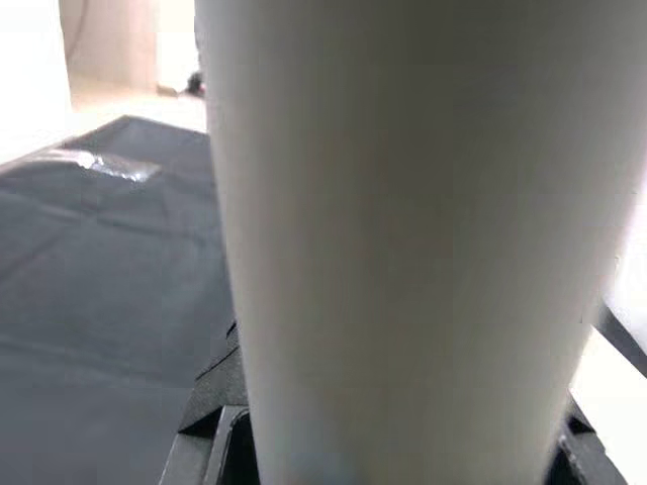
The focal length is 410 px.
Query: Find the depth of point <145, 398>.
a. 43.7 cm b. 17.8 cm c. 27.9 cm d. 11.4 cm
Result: c.
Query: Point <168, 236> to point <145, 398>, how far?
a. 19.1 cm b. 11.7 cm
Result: a.
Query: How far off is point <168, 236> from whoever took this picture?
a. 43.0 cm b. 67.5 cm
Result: a.
